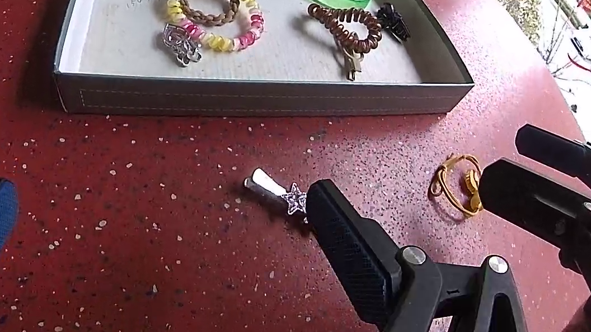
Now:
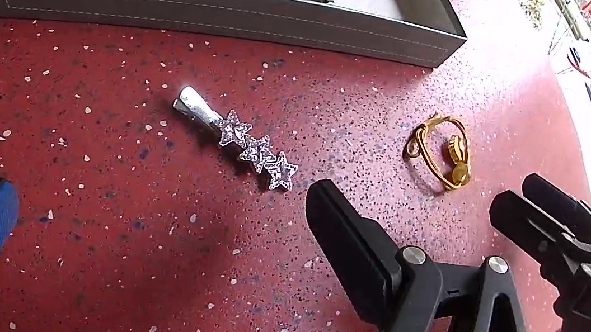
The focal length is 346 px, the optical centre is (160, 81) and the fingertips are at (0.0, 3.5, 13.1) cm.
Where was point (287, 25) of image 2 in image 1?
[327, 103]
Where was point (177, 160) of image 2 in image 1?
[253, 230]
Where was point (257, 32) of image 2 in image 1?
[303, 110]
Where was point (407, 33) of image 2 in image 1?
[424, 92]
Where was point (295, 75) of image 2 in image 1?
[336, 143]
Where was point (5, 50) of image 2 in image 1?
[85, 146]
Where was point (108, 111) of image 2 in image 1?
[191, 196]
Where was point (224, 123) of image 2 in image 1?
[289, 195]
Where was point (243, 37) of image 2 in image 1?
[291, 116]
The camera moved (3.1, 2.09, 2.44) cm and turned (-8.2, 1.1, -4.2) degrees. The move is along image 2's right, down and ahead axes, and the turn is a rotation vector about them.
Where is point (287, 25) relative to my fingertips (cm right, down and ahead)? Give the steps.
Match in image 1: (327, 103)
Lens distortion: too large to triangulate
Estimated depth ~ 16.1 cm
Right of the camera ~ 6.3 cm
Down from the camera ~ -2.8 cm
From the fingertips = (right, down, depth) - fingertips = (6.3, -2.8, 16.1) - (0.0, 3.5, 13.1) = (6.3, -6.3, 3.0) cm
If I closed now, would that point be between the fingertips? no
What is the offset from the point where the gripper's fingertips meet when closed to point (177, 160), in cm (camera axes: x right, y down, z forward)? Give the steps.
Match in image 1: (253, 230)
Lens distortion: too large to triangulate
Estimated depth ~ 13.9 cm
Right of the camera = (x - centre x) * depth / focal length = (177 - 160) * 13.9 / 346 = 0.7 cm
Down from the camera = (y - centre y) * depth / focal length = (160 - 81) * 13.9 / 346 = 3.2 cm
From the fingertips = (right, down, depth) - fingertips = (0.7, 3.2, 13.9) - (0.0, 3.5, 13.1) = (0.7, -0.3, 0.8) cm
If I closed now, would that point be between the fingertips? maybe
